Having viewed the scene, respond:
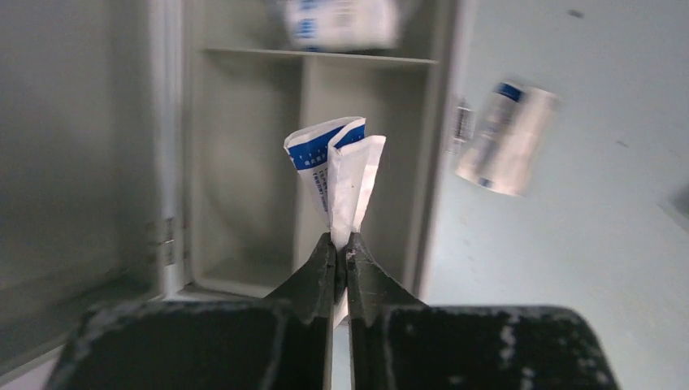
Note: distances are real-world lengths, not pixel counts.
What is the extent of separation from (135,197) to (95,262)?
1.82 inches

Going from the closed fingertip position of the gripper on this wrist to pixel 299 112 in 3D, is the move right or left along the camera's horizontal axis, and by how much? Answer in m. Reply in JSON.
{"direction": "left", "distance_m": 0.027}

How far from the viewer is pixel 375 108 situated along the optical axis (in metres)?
0.214

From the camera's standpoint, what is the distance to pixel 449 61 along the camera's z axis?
17.3cm

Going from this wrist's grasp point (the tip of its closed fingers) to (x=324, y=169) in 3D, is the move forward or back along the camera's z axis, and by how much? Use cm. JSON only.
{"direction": "back", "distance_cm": 2.5}

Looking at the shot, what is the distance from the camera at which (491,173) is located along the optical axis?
0.290 m

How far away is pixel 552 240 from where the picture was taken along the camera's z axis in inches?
11.54

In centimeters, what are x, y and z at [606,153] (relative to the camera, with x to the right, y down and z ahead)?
(20.5, -3.3, 27.3)

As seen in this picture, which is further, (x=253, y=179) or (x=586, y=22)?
(x=586, y=22)

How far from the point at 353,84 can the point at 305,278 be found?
14.9 centimetres

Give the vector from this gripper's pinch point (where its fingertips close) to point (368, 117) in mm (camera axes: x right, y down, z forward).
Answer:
(15, -67, 66)

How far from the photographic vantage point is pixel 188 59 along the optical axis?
20.0 centimetres

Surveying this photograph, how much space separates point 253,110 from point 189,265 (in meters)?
0.109

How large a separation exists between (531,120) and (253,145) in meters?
0.216

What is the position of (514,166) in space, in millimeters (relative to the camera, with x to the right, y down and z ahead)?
(137, -23, 286)

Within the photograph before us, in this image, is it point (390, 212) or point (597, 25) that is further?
point (597, 25)

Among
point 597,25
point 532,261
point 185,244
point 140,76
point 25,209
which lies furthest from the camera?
point 532,261

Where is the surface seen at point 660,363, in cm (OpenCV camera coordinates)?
(26.9, 14.4, 29.8)

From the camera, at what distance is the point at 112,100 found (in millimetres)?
208

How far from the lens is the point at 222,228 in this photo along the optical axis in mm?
236

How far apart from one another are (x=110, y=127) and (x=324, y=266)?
0.186 metres

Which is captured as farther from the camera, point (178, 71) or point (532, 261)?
point (532, 261)

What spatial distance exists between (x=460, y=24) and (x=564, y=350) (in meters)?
0.171

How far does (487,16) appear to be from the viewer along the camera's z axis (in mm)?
269

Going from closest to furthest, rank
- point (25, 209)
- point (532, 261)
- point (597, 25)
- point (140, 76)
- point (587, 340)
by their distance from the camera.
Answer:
point (587, 340) < point (25, 209) < point (140, 76) < point (597, 25) < point (532, 261)

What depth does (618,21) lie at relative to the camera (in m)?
0.255

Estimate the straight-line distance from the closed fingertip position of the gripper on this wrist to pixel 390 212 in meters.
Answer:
0.070
